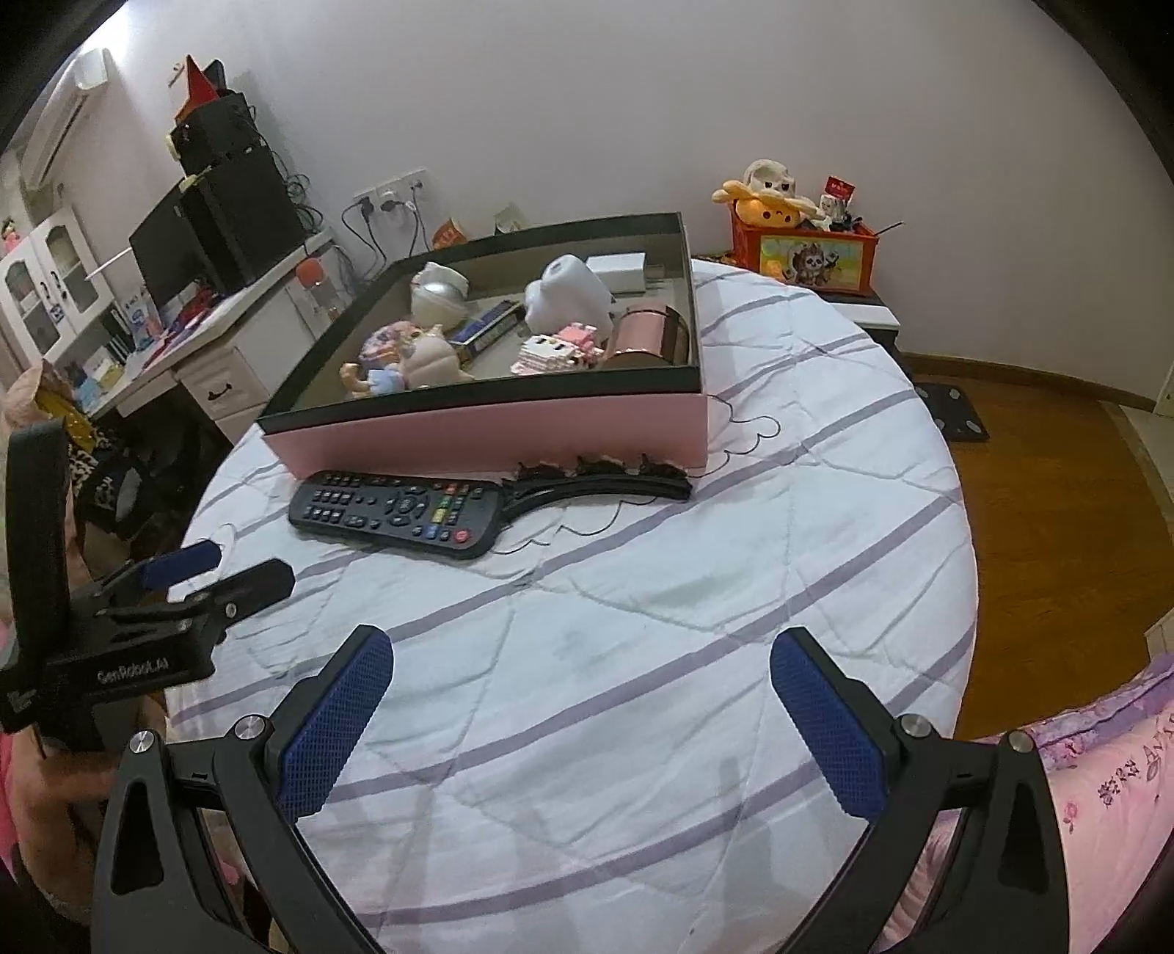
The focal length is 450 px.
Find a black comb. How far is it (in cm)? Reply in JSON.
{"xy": [602, 481], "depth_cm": 21.5}
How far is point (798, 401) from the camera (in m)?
0.227
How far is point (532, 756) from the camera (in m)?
0.146
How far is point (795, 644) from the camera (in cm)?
9.4
